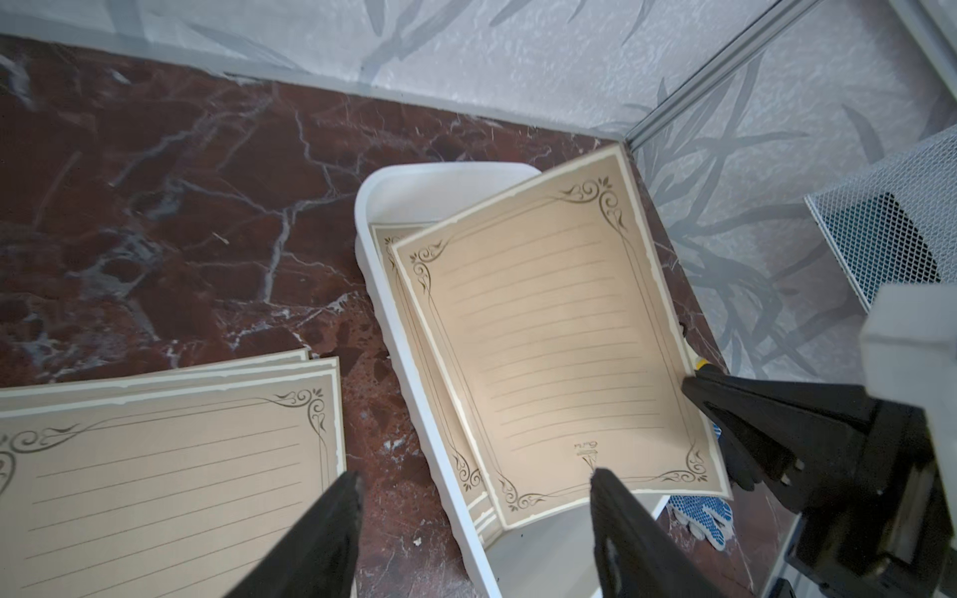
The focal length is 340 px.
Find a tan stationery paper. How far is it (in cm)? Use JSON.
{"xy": [533, 279], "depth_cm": 23.4}
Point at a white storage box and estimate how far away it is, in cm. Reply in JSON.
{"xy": [540, 561], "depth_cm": 28.7}
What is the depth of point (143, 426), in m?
0.206
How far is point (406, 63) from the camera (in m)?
0.410
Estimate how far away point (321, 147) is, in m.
0.331
